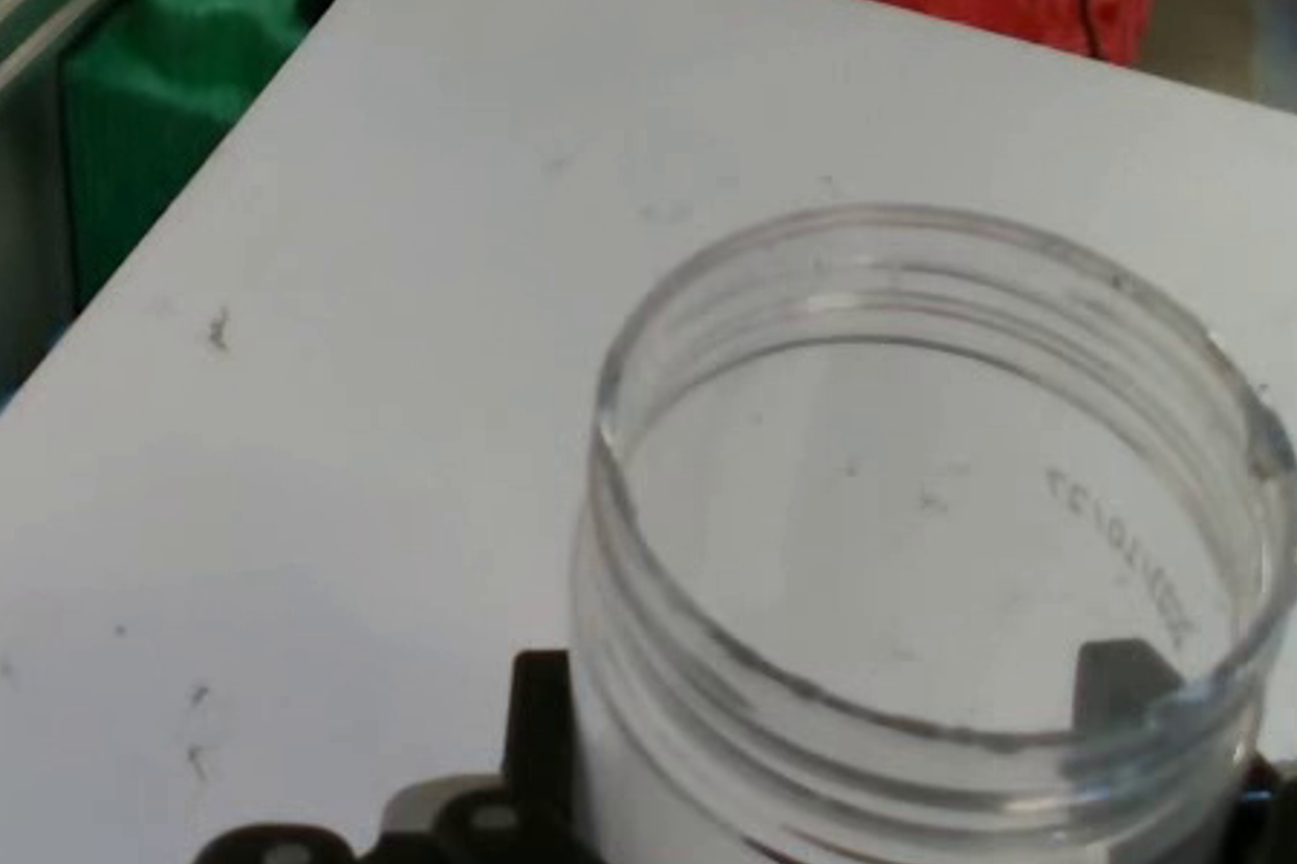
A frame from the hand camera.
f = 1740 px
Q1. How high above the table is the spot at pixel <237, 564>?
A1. It's 0.0 cm up.

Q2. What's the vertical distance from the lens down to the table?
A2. It's 34.5 cm up.

